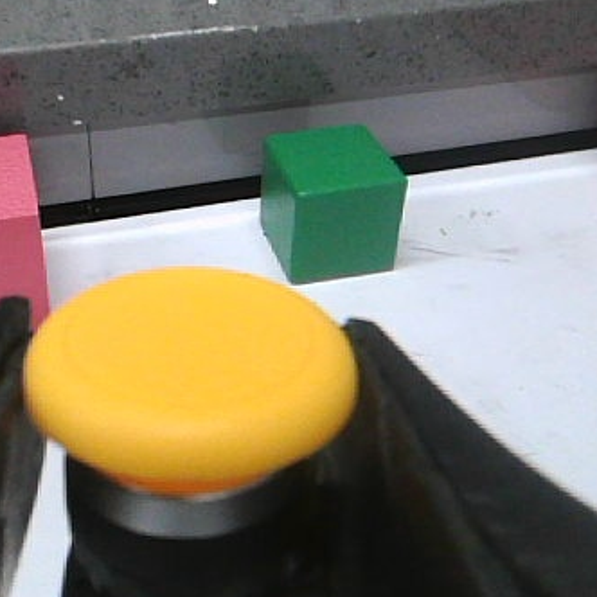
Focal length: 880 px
Does the button have a width larger than 0.7 in?
A) No
B) Yes
Answer:
B)
depth of the button
A) 1.8 in
B) 0.9 in
C) 3.8 in
D) 0.4 in
Answer:
C)
